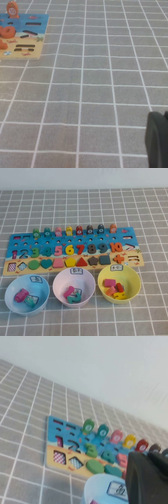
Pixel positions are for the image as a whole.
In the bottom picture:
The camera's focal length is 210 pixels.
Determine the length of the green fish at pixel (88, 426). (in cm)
4 cm.
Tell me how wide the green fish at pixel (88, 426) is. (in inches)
1 in.
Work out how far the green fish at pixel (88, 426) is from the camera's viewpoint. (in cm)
50 cm.
